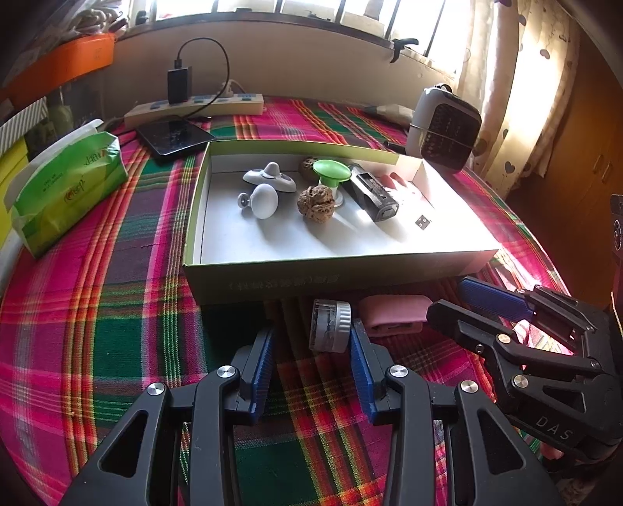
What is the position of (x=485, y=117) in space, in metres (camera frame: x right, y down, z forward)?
(0.399, -0.337, 0.360)

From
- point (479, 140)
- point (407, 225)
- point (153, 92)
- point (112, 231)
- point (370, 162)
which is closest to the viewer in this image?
point (112, 231)

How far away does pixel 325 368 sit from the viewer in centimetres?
12.1

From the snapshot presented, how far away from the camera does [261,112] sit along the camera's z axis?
0.345m

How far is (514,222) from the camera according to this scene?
316mm

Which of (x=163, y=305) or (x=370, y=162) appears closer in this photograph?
(x=163, y=305)

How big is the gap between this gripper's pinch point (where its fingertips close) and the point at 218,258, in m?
0.074

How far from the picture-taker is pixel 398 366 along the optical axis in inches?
3.11

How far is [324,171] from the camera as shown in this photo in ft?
0.606

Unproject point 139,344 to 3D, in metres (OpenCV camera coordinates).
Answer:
(-0.096, 0.045, 0.105)

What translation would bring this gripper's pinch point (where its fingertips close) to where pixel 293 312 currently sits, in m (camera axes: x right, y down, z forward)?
(-0.010, -0.007, 0.008)

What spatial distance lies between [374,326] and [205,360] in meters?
0.093

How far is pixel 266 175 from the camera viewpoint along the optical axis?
17.8 cm

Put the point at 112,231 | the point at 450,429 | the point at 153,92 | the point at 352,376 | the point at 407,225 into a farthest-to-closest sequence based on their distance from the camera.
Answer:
the point at 153,92, the point at 407,225, the point at 112,231, the point at 352,376, the point at 450,429

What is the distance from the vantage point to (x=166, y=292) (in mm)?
128

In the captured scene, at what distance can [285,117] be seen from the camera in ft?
1.174

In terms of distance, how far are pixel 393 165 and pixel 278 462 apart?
0.289 metres

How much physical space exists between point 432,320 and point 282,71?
0.571m

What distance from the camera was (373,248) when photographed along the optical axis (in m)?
0.182

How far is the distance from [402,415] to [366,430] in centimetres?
6.1

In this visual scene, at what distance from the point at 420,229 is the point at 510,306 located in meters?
0.120

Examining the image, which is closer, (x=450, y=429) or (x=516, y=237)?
(x=450, y=429)

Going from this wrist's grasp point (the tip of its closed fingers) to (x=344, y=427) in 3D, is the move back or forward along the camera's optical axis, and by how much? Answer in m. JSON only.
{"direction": "back", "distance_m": 0.029}

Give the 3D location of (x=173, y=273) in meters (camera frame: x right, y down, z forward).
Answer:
(-0.089, 0.006, 0.137)

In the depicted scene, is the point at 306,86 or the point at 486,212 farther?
the point at 306,86

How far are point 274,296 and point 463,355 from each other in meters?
0.138

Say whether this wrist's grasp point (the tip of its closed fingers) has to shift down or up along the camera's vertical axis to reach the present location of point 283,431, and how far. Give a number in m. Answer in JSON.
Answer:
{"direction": "down", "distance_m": 0.046}
